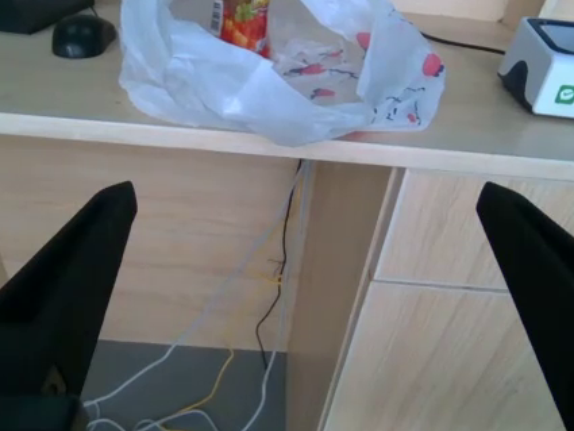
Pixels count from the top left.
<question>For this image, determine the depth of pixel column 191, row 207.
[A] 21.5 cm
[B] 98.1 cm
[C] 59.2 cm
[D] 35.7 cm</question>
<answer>B</answer>
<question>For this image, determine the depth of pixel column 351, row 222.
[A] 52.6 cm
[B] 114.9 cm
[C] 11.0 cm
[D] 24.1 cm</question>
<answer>A</answer>
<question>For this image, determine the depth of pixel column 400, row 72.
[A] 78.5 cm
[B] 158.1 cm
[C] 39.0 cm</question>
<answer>C</answer>
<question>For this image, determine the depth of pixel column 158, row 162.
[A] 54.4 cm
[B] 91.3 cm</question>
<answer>B</answer>
